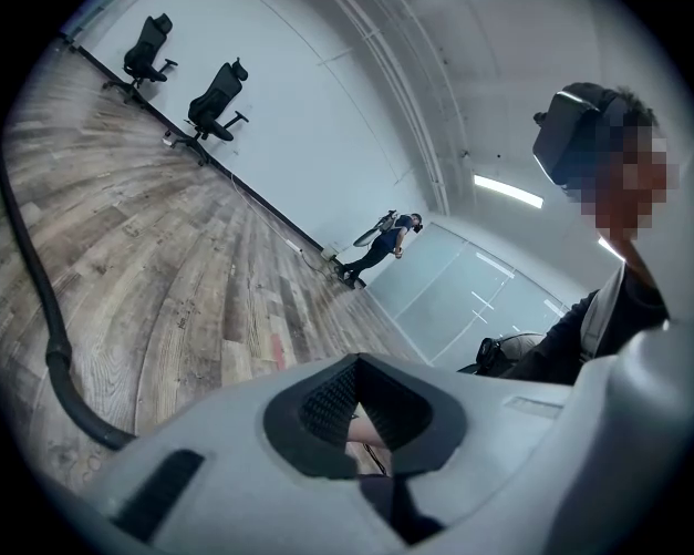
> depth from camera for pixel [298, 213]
2.61 m
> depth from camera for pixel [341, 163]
2.41 m
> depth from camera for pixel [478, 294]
2.55 m
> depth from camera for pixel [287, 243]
1.77 m
